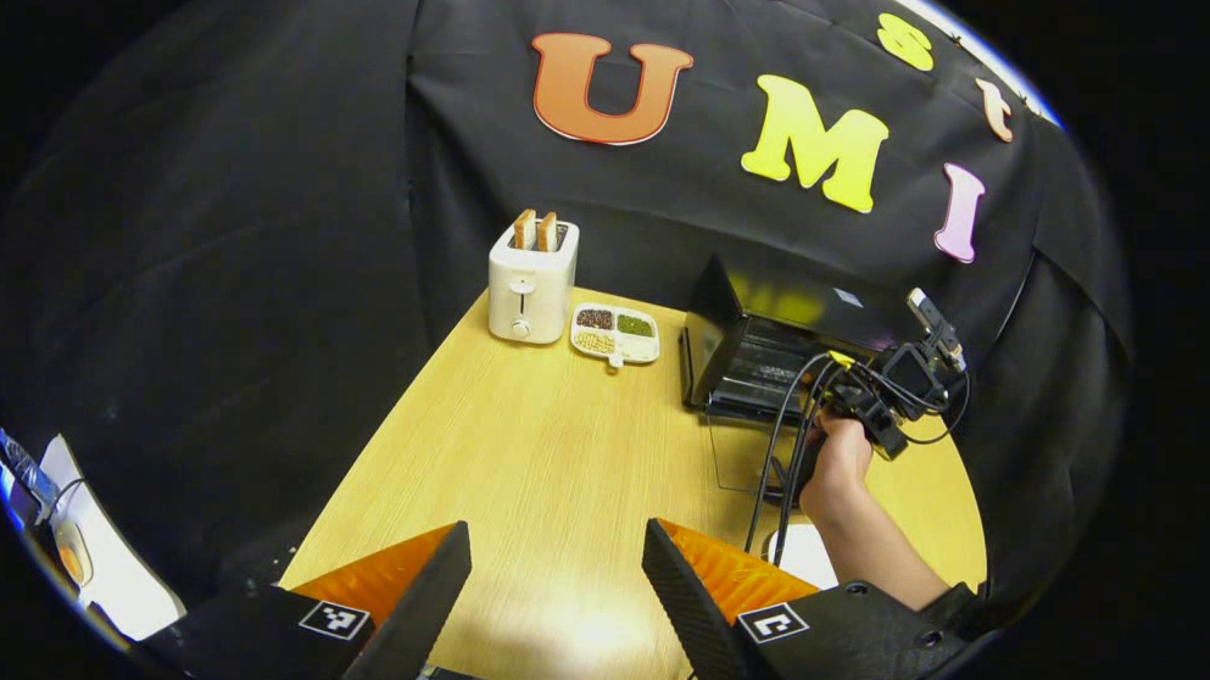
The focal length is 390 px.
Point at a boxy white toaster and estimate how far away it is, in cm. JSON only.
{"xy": [530, 273], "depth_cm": 52.5}
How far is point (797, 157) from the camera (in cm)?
60.7
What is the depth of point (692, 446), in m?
0.51
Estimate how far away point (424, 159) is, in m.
0.66
